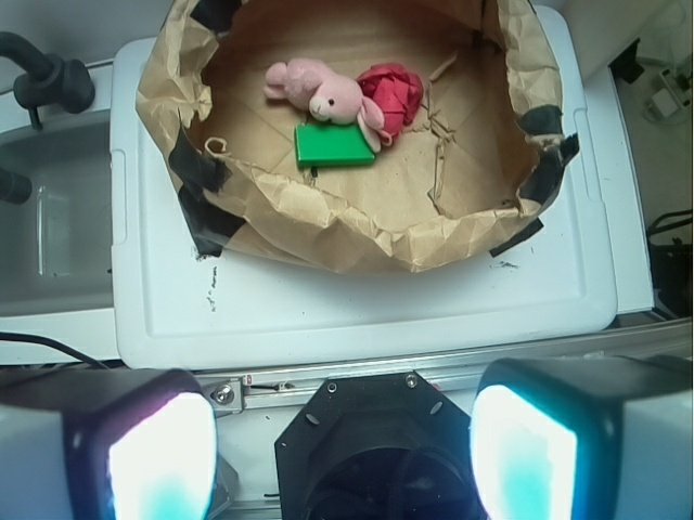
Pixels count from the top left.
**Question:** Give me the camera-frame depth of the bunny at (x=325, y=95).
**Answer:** 292mm

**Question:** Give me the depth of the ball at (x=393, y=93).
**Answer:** 300mm

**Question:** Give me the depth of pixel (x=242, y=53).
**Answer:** 326mm

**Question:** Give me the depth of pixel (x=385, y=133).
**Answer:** 302mm

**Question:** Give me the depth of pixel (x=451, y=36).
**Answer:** 319mm

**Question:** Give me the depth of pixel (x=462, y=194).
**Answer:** 313mm

